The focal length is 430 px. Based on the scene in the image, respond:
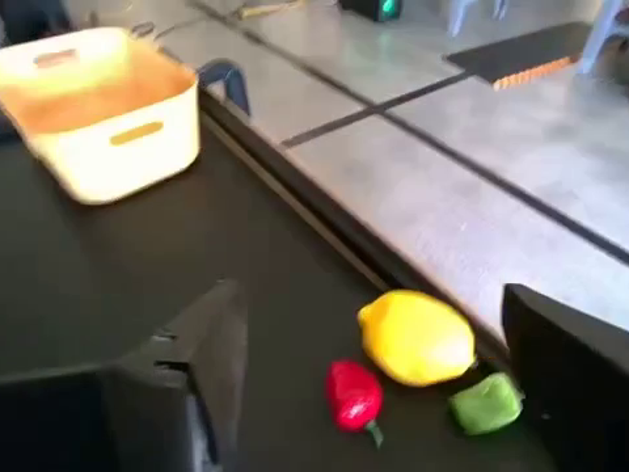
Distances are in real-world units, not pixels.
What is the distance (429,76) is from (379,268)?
2.467 meters

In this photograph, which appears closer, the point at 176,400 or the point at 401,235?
the point at 176,400

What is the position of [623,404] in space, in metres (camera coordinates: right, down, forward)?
(0.045, 0.025, 0.058)

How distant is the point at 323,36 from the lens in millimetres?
2982

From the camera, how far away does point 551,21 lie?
3155 millimetres

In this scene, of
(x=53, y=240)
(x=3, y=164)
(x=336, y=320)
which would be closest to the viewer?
(x=336, y=320)

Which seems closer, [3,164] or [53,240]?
[53,240]

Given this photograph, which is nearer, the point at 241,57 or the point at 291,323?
the point at 291,323

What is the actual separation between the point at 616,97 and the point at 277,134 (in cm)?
194.4

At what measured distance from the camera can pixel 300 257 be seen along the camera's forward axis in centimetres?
34.4

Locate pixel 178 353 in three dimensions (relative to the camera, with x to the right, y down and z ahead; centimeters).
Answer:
(-2.1, 1.8, 6.7)

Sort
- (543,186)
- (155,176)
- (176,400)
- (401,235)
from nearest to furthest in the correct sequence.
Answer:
(176,400), (155,176), (401,235), (543,186)

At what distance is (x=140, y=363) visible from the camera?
65 mm

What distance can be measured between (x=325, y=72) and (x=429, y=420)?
2552 mm

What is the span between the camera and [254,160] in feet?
1.441

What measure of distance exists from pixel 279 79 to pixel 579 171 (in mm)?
1678

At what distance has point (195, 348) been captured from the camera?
68 millimetres

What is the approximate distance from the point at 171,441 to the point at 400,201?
1674mm

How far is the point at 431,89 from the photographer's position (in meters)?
2.387

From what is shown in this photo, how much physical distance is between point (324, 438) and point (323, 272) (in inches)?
4.90

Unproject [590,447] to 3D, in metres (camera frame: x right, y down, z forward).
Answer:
(0.046, 0.035, 0.067)

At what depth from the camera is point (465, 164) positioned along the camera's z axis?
1.856 metres

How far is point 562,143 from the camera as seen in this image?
195.7 centimetres
